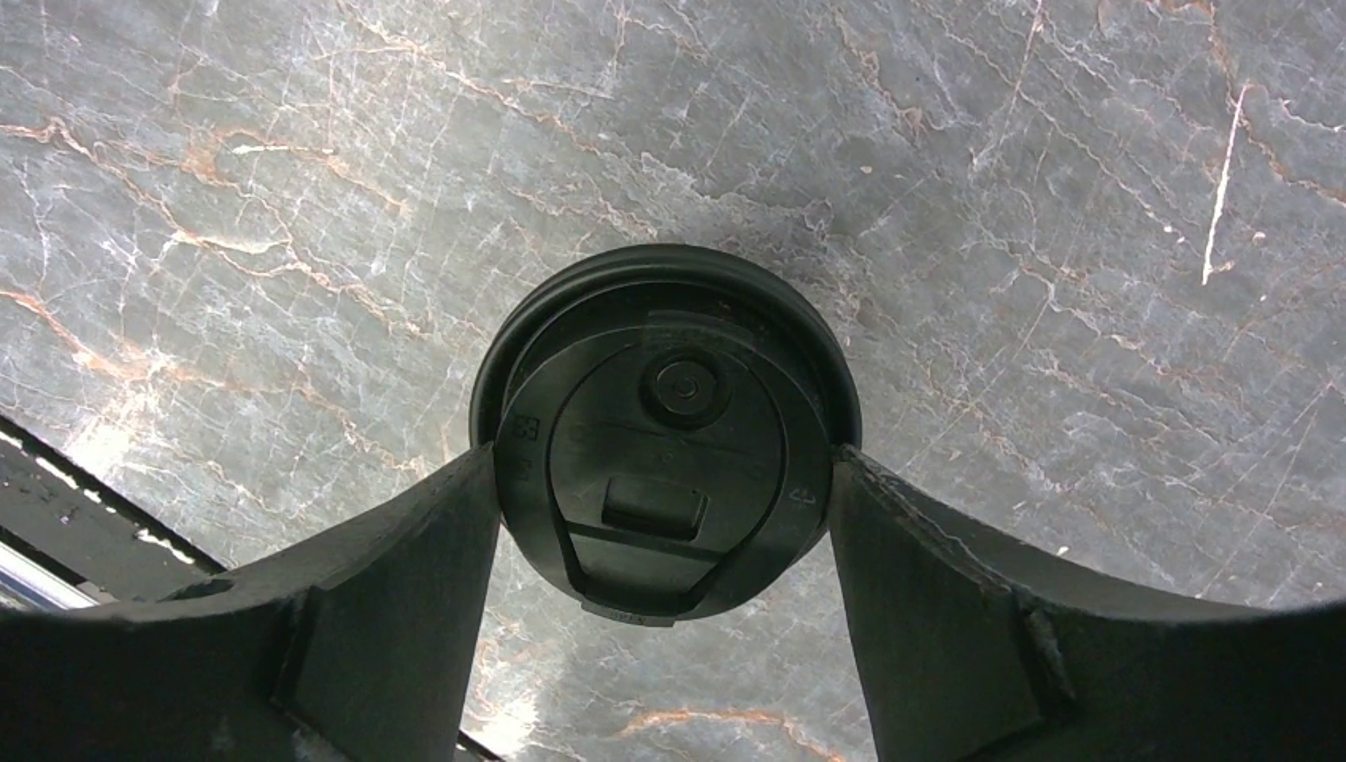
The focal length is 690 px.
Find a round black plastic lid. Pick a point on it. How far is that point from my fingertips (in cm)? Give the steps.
Where the fingertips would meet: pixel (662, 460), depth ≈ 15.0 cm
Round black plastic lid: pixel (665, 405), depth ≈ 13.7 cm
Ahead = object depth − fingertip depth = 13.7 − 15.0 = -1.3 cm
Right of the fingertips ≈ 0.1 cm
Down from the fingertips ≈ -1.2 cm
Distance = √(ahead² + right² + down²) = √((-1.3)² + 0.1² + (-1.2)²) = 1.8 cm
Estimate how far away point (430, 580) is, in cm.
10.4
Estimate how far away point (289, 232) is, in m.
0.24
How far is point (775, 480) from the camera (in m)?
0.14
